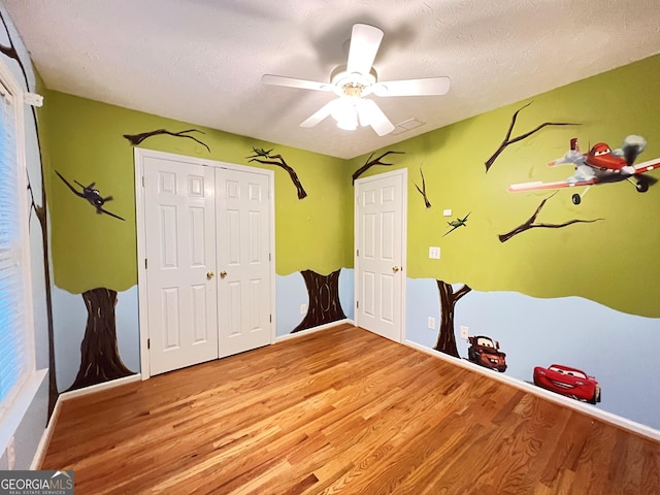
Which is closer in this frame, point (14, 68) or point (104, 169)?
point (14, 68)

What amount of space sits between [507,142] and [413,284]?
1.62 m

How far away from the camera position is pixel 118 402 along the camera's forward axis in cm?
197

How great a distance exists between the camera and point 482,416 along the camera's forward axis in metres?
1.82

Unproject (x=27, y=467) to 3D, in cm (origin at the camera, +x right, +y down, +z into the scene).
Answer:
(-154, 112, 130)

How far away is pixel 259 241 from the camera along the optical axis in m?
2.94

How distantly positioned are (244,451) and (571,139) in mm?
3079

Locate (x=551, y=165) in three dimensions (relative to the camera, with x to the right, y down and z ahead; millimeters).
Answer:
(1719, -637, 1989)

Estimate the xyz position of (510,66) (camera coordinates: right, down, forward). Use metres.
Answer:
(1.19, -1.19, 1.69)

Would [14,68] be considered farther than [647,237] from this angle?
No

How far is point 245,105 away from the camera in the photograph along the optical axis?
2.14 m

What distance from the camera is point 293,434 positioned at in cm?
166

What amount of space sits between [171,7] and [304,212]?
224 centimetres

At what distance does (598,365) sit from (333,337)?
2.36 metres

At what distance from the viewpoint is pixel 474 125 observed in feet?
7.84

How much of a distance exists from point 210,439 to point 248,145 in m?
2.64

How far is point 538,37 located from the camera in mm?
1437

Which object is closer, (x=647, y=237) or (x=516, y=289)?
(x=647, y=237)

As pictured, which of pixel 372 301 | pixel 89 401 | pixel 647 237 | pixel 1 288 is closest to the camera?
pixel 1 288

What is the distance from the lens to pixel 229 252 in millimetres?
2736

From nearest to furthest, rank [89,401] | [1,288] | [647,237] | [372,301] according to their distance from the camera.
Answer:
[1,288]
[647,237]
[89,401]
[372,301]

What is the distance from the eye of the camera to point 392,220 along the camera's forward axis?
10.2 feet

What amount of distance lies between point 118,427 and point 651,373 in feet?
11.5
